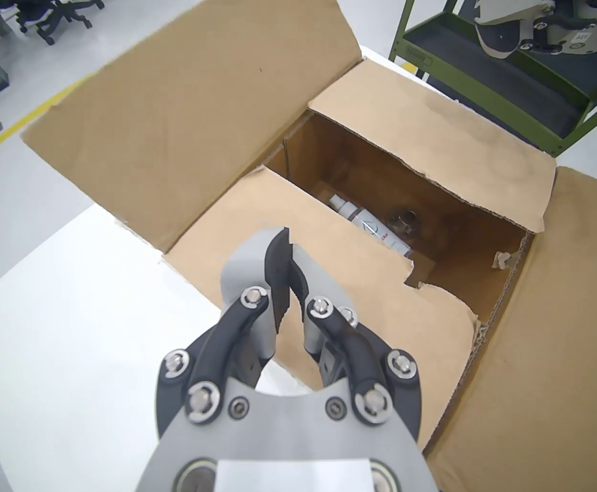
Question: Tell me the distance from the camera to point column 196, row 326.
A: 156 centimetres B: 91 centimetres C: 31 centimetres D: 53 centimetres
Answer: C: 31 centimetres

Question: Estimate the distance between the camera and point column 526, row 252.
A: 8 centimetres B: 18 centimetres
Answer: B: 18 centimetres

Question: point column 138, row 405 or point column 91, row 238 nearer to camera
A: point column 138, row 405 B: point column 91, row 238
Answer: A: point column 138, row 405

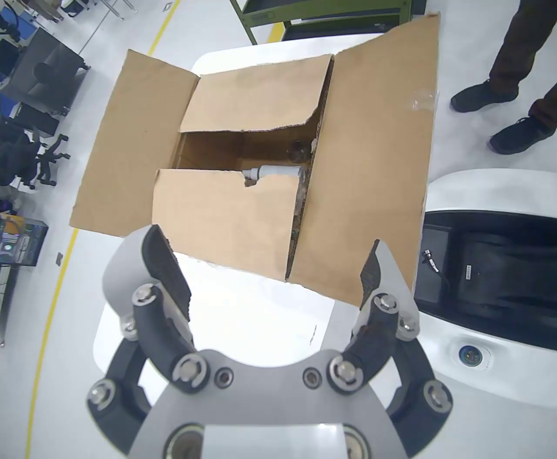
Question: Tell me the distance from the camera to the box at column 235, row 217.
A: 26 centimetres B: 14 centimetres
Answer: A: 26 centimetres

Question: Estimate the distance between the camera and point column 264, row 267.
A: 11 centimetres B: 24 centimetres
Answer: B: 24 centimetres

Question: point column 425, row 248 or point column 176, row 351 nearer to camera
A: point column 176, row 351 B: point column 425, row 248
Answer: A: point column 176, row 351

